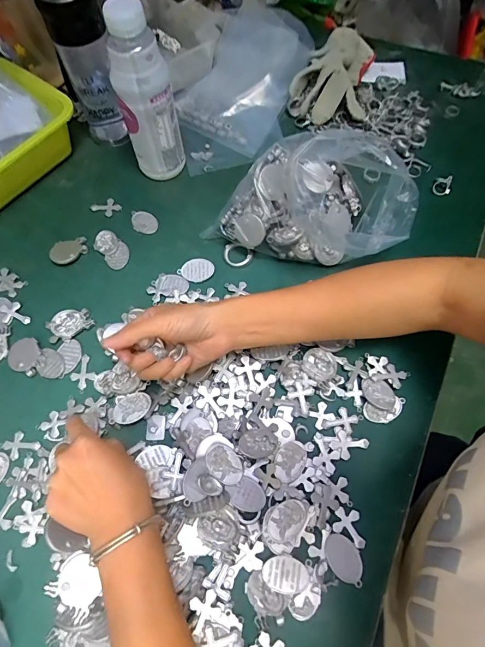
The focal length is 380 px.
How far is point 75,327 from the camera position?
1.472ft

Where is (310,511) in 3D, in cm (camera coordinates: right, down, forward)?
(6.4, 17.9, 35.3)

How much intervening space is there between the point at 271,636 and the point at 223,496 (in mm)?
124

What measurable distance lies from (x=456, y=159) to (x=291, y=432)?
458mm

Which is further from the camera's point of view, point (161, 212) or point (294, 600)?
point (161, 212)

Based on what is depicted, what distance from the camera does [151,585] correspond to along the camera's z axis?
26.6 cm

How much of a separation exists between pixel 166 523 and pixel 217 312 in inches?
7.96

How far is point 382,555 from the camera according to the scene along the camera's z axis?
13.64 inches

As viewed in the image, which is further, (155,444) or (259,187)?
(259,187)

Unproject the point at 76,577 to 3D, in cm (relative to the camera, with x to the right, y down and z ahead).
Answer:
(-14.6, 22.3, 32.2)

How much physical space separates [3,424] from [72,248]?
22.9 centimetres

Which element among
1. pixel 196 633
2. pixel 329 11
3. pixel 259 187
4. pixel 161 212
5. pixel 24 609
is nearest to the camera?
pixel 196 633

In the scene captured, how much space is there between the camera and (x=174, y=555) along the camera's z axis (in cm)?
33.5

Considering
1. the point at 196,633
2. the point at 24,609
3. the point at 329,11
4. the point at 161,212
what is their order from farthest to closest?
the point at 329,11, the point at 161,212, the point at 24,609, the point at 196,633

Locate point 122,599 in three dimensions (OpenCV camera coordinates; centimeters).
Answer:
(-8.6, 19.8, 26.2)

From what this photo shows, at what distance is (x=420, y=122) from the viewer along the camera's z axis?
0.594 m

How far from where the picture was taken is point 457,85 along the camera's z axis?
63.3 cm

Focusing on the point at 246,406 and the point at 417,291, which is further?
the point at 246,406

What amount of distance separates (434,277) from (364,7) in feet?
5.120

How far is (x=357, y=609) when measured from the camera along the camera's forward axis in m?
0.324

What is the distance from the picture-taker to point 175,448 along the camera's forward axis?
37.9 cm

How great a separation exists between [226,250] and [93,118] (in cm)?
27.8

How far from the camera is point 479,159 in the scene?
550mm
